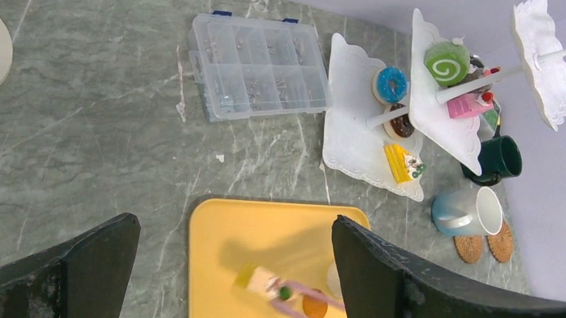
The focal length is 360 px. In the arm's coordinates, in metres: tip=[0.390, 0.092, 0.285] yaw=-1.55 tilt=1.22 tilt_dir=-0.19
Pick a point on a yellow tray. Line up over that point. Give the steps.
Yellow tray: pixel (271, 234)
Where the gripper would land: (115, 255)
Gap right in the image: about 0.199 m
Gap up in the image: about 0.036 m
Image right, in the arm's axes = (cos(yaw), sin(yaw)) = (cos(-1.55), sin(-1.55)) = (0.021, -1.000)
Image up, in the arm's axes = (-sin(yaw), cos(yaw)) = (1.000, 0.021)
Move = gap right * image right + gap up * image up = 0.199 * (0.021, -1.000) + 0.036 * (1.000, 0.021) = (0.040, -0.198) m
Goal = tip + move = (0.390, 0.092) + (0.040, -0.198) = (0.430, -0.106) m
Distance to move = sqrt(0.040^2 + (-0.198)^2) = 0.202 m
Already lined up (within 0.02 m)? 0.202 >= 0.02, so no
